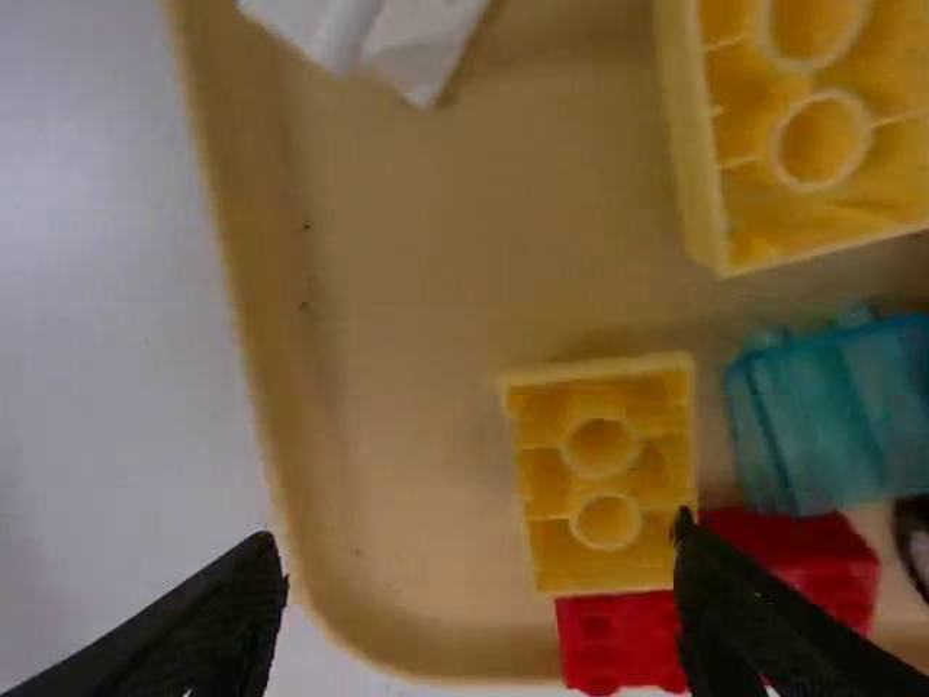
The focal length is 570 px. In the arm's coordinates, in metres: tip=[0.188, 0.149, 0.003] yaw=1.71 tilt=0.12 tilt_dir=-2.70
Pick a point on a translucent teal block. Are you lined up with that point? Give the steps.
Translucent teal block: at (828, 414)
Where the gripper would land: (484, 454)
Gap right in the picture ≈ 0.065 m
Gap up in the picture ≈ 0.017 m
Picture right, in the arm's axes = (cos(yaw), sin(yaw)) = (cos(1.71), sin(1.71)) = (-0.139, 0.990)
Picture up, in the arm's axes = (-sin(yaw), cos(yaw)) = (-0.990, -0.139)
Move = gap right × picture right + gap up × picture up = 0.065 × (-0.139, 0.990) + 0.017 × (-0.990, -0.139) = (-0.026, 0.062) m
Target = tip + move = (0.188, 0.149) + (-0.026, 0.062) = (0.162, 0.211) m
Length of the move = √((-0.026)² + 0.062²) = 0.067 m
Lined up (within 0.02 m)? 0.067 ≥ 0.02, so no
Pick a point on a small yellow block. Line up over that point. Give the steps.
Small yellow block: at (608, 481)
Where the gripper would land: (484, 454)
Gap right in the picture ≈ 0.023 m
Gap up in the picture ≈ 0.007 m, ignoring height (the point only appears below the landing spot because of the viewpoint)
Picture right, in the arm's axes = (cos(yaw), sin(yaw)) = (cos(1.71), sin(1.71)) = (-0.139, 0.990)
Picture up, in the arm's axes = (-sin(yaw), cos(yaw)) = (-0.990, -0.139)
Move = gap right × picture right + gap up × picture up = 0.023 × (-0.139, 0.990) + 0.007 × (-0.990, -0.139) = (-0.010, 0.022) m
Target = tip + move = (0.188, 0.149) + (-0.010, 0.022) = (0.178, 0.171) m
Length of the move = √((-0.010)² + 0.022²) = 0.024 m
Already lined up (within 0.02 m)? 0.024 ≥ 0.02, so no
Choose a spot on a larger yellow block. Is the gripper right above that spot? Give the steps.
Larger yellow block: at (813, 138)
Where the gripper would land: (484, 454)
Gap right in the picture ≈ 0.049 m
Gap up in the picture ≈ 0.066 m
Picture right, in the arm's axes = (cos(yaw), sin(yaw)) = (cos(1.71), sin(1.71)) = (-0.139, 0.990)
Picture up, in the arm's axes = (-sin(yaw), cos(yaw)) = (-0.990, -0.139)
Move = gap right × picture right + gap up × picture up = 0.049 × (-0.139, 0.990) + 0.066 × (-0.990, -0.139) = (-0.072, 0.039) m
Target = tip + move = (0.188, 0.149) + (-0.072, 0.039) = (0.116, 0.188) m
Length of the move = √((-0.072)² + 0.039²) = 0.082 m
Lined up (within 0.02 m)? 0.082 ≥ 0.02, so no
